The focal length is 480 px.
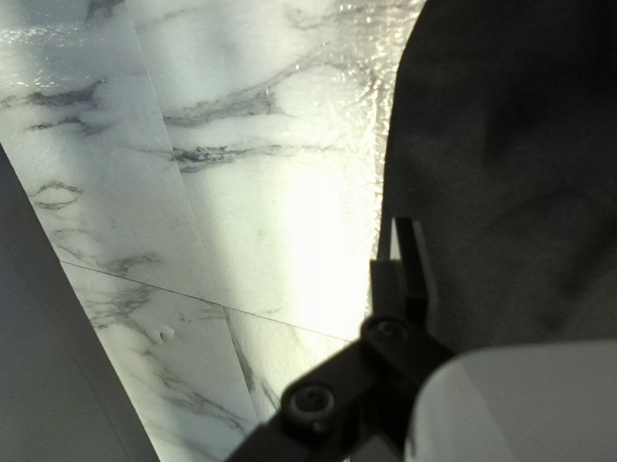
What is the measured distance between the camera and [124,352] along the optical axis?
0.412 meters

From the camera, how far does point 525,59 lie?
0.144 metres

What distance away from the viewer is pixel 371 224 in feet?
0.701

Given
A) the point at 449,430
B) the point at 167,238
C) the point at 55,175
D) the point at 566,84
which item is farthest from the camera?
the point at 55,175

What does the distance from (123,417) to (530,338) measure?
1.376ft

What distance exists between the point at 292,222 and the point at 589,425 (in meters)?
0.182

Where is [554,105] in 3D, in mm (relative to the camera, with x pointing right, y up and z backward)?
(76, 39, -147)

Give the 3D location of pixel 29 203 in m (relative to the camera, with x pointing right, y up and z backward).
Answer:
(-0.201, 0.020, -0.377)

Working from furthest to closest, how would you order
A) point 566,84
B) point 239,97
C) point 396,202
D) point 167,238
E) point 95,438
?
point 95,438, point 167,238, point 239,97, point 396,202, point 566,84

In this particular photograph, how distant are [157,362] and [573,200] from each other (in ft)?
1.080

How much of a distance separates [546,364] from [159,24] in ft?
0.679

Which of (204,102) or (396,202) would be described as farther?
(204,102)

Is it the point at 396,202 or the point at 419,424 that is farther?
the point at 396,202

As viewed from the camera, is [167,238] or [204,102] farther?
[167,238]

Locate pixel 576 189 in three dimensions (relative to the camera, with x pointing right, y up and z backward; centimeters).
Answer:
(8.9, 1.4, -15.6)

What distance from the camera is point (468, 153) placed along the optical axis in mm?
168

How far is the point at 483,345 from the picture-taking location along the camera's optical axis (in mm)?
207

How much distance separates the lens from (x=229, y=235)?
0.267 meters

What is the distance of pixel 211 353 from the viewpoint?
0.341 meters

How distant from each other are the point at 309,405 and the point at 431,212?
113 mm

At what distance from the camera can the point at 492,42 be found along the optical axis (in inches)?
5.78

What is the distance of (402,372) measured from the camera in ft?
0.313
